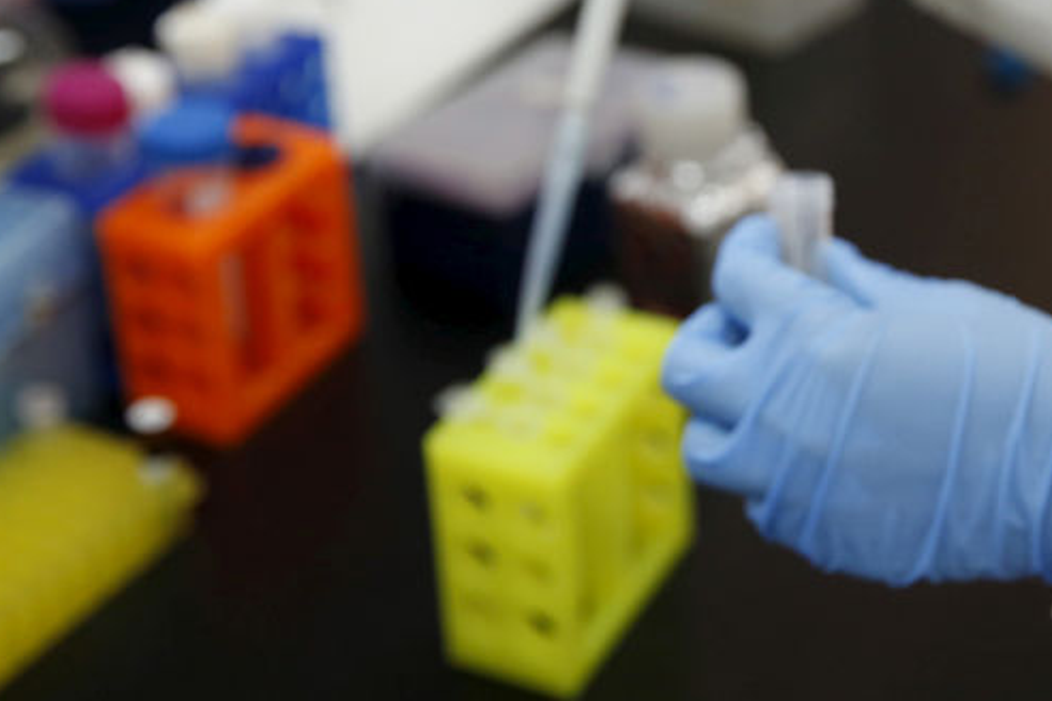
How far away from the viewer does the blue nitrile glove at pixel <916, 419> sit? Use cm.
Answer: about 67.6 cm
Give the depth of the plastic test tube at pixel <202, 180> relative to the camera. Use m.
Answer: about 0.819 m
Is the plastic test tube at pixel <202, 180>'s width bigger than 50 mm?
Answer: no
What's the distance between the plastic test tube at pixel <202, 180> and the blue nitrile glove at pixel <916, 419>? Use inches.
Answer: about 11.7 in
